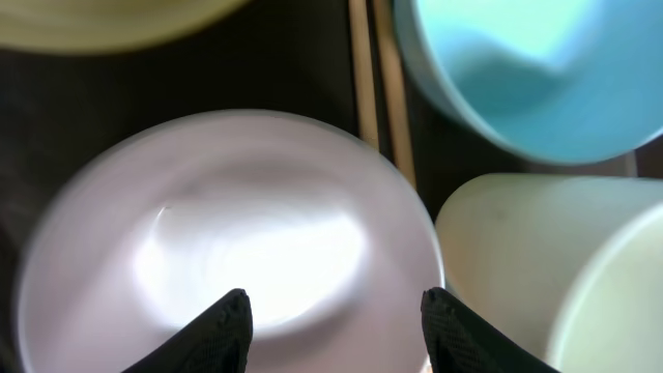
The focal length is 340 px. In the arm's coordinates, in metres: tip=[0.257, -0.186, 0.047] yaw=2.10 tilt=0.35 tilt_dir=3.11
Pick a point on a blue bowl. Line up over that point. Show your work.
Blue bowl: at (572, 117)
Where the gripper would land: (309, 246)
Gap right in the picture ~ 0.102 m
Gap up in the picture ~ 0.056 m
Picture right, in the arm's axes = (cos(yaw), sin(yaw)) = (cos(2.10), sin(2.10)) = (-0.505, 0.863)
Picture up, in the arm's axes = (-sin(yaw), cos(yaw)) = (-0.863, -0.505)
Move = gap right * picture right + gap up * picture up = 0.102 * (-0.505, 0.863) + 0.056 * (-0.863, -0.505) = (-0.100, 0.060) m
Target = tip + move = (0.257, -0.186) + (-0.100, 0.060) = (0.157, -0.126) m
Length of the move = sqrt((-0.100)**2 + 0.060**2) = 0.117 m
Lined up already (within 0.02 m)? 0.117 >= 0.02, so no
